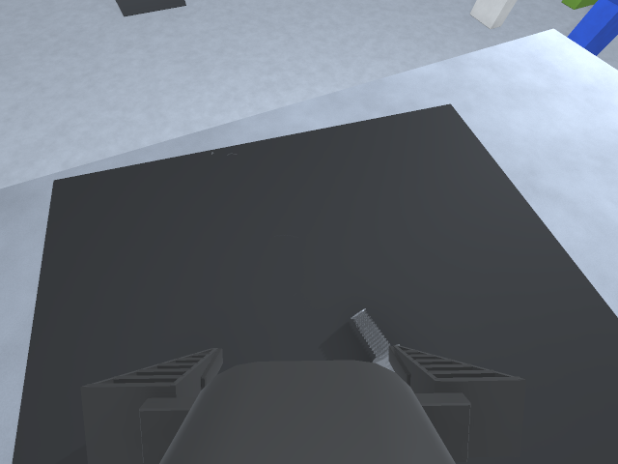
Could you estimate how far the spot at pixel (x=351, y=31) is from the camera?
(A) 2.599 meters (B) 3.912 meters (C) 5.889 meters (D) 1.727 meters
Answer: D
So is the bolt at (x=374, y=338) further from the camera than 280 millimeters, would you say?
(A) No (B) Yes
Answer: A
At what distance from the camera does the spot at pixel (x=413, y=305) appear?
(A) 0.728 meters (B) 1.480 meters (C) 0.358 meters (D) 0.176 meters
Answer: D
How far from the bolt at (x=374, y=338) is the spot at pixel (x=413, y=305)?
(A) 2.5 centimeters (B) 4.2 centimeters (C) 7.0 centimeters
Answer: B
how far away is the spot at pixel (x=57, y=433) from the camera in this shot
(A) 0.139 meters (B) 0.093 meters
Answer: A
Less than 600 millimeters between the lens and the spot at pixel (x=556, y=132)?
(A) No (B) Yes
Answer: B
